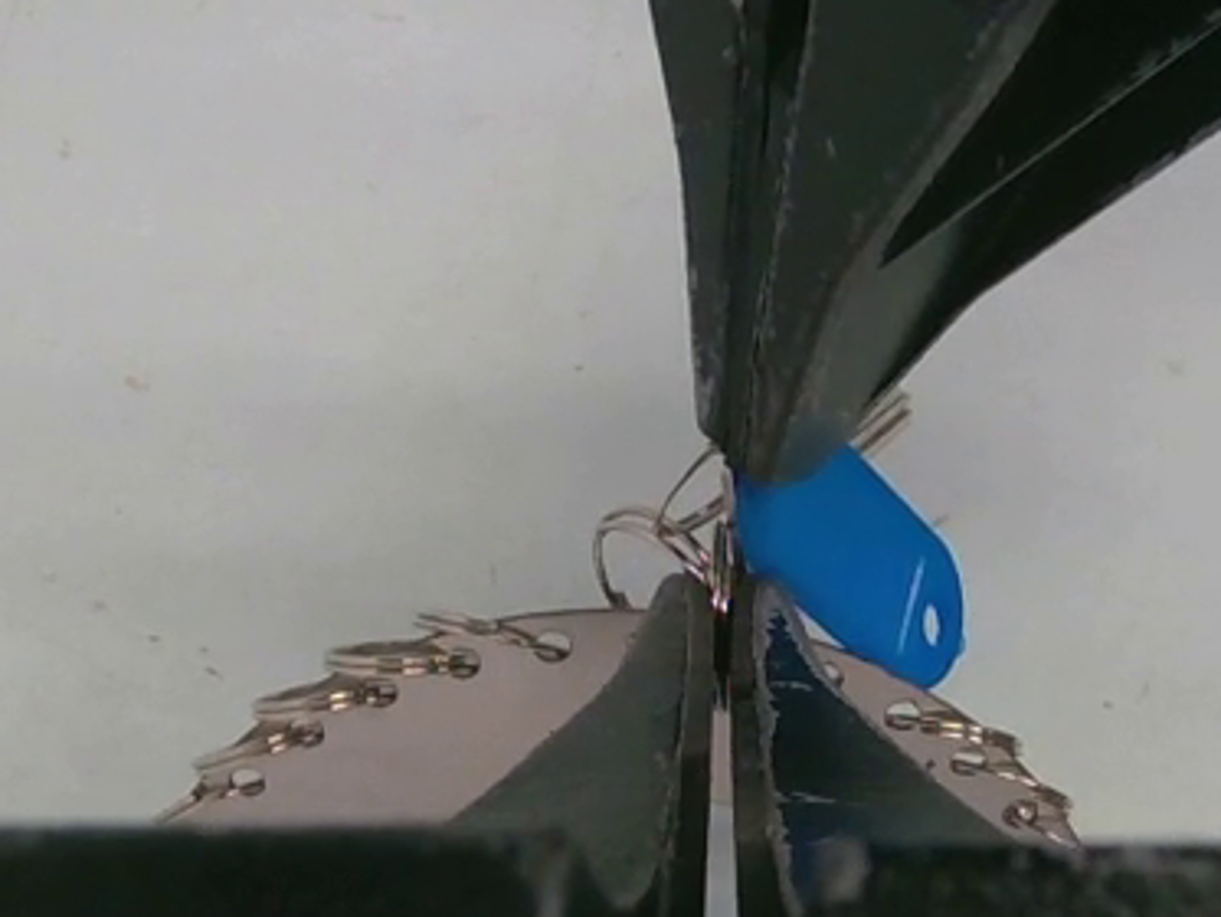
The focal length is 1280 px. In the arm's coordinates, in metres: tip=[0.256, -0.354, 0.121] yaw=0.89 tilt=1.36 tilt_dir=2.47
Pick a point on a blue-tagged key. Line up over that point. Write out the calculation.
Blue-tagged key: at (833, 538)
Where the gripper would land: (778, 809)
Gap right in the picture ≈ 0.013 m
Gap up in the picture ≈ 0.011 m
Picture right, in the arm's axes = (cos(yaw), sin(yaw)) = (cos(0.89), sin(0.89)) = (0.629, 0.777)
Picture up, in the arm's axes = (-sin(yaw), cos(yaw)) = (-0.777, 0.629)
Move = gap right × picture right + gap up × picture up = 0.013 × (0.629, 0.777) + 0.011 × (-0.777, 0.629) = (0.000, 0.017) m
Target = tip + move = (0.256, -0.354) + (0.000, 0.017) = (0.256, -0.337) m
Length of the move = √(0.000² + 0.017²) = 0.017 m
Lined up already (within 0.02 m)? 0.017 < 0.02, so yes
